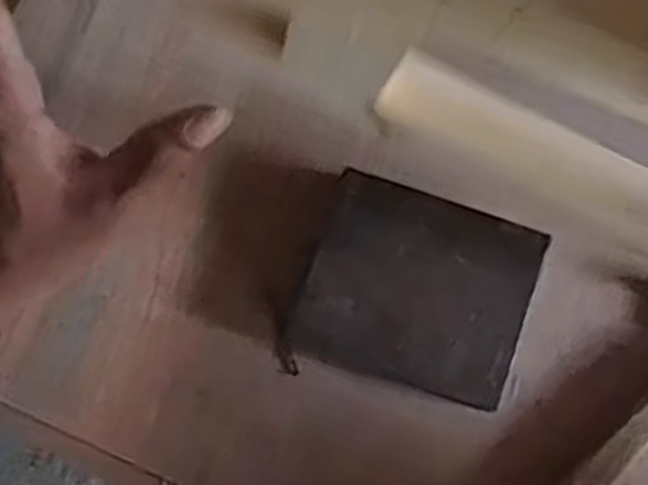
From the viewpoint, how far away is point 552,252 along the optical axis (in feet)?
2.17

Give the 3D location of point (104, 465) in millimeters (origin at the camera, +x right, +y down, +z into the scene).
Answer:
(-165, 168, 663)

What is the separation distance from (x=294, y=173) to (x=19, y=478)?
102.3cm

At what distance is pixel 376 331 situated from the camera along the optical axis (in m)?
0.64

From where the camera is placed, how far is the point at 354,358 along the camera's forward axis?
2.106 feet

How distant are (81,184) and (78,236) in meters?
0.02

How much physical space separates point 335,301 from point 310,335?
0.03m

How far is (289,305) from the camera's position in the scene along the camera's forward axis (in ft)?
2.13

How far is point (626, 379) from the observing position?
64.6 cm

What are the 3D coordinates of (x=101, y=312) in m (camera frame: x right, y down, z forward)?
(-0.172, 0.054, 0.683)

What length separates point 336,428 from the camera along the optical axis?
0.65m

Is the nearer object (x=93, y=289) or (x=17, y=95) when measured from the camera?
(x=17, y=95)

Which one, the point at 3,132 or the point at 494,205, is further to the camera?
the point at 494,205

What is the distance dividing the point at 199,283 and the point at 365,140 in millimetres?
170

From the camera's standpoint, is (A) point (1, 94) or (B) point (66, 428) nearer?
(A) point (1, 94)

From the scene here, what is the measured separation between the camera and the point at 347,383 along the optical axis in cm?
64.8

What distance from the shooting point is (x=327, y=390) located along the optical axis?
0.65 meters

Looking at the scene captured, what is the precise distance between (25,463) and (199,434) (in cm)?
91.9

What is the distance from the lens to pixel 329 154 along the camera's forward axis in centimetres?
67.8

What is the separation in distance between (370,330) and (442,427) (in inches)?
3.54

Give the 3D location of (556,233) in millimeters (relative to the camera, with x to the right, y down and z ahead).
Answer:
(175, -7, 663)
